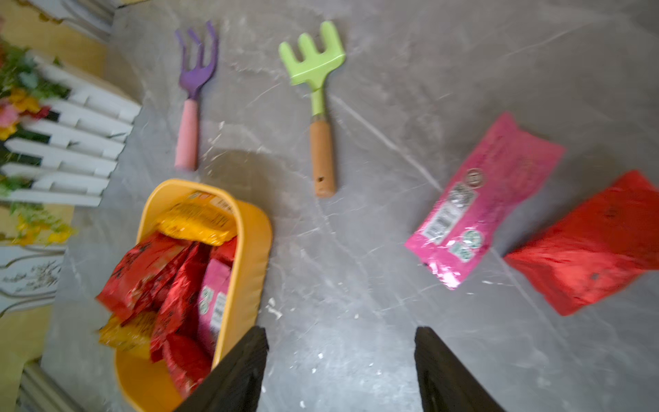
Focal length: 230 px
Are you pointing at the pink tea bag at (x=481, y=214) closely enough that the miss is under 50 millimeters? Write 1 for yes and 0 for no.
0

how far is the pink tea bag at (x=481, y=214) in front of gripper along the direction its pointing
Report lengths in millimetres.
98 millimeters

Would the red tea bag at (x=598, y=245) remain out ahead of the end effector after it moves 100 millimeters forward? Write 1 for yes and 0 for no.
0

